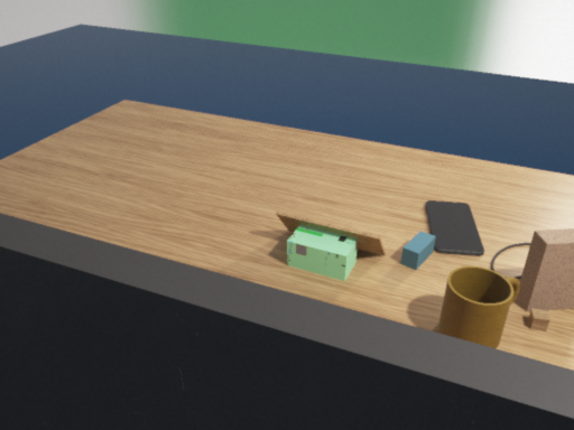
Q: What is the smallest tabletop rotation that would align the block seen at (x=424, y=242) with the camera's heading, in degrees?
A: 37
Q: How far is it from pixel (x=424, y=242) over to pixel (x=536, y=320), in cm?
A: 18.9
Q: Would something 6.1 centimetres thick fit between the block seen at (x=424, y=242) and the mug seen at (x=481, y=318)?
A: yes
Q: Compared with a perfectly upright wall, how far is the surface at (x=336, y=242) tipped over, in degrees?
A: 90
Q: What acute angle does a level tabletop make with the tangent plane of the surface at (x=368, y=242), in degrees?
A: 50
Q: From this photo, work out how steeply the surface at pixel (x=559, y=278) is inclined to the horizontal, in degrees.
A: 90
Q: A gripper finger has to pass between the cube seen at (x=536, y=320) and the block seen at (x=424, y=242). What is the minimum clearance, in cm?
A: 16.3
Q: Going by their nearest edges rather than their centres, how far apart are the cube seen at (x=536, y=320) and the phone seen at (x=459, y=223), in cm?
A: 14.3
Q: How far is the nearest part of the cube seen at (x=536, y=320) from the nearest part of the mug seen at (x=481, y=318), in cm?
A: 2.4
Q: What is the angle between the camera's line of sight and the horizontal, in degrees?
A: 31
